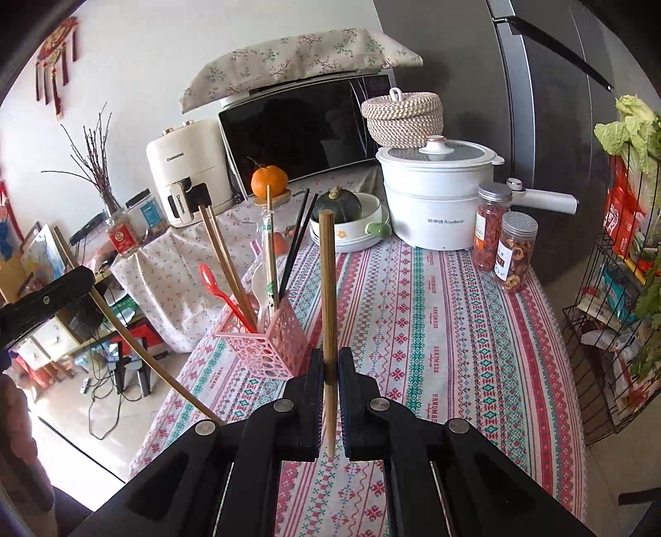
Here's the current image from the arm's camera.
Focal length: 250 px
Let me know how far beyond the spot at pixel (x=489, y=232) the spot at pixel (x=313, y=148) sits along the viewing direction.
a. 23 centimetres
b. 14 centimetres

a

depth from camera for the spot at pixel (x=426, y=245)
a. 87 centimetres
b. 44 centimetres

b

The spot at pixel (x=313, y=307) — depth?
a. 112 centimetres
b. 185 centimetres
c. 41 centimetres
d. 68 centimetres

c

Going by depth from the camera, is the spot at pixel (x=535, y=348) the nearer one relative to the spot at pixel (x=319, y=146)?
a. No
b. Yes

b

Report the depth value at the spot at pixel (x=400, y=325).
a. 18 centimetres
b. 35 centimetres
c. 9 centimetres

b

How far is it from the spot at pixel (x=489, y=232) over to the spot at pixel (x=313, y=307)?
a. 31 centimetres
b. 13 centimetres
c. 48 centimetres
d. 20 centimetres

a

